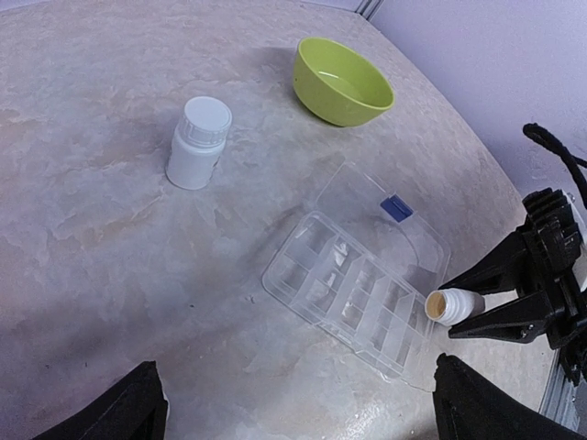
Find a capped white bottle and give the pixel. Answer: (195, 147)
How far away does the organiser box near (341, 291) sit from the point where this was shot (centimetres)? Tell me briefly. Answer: The range from the camera to the organiser box near (341, 291) is 22.4 centimetres.
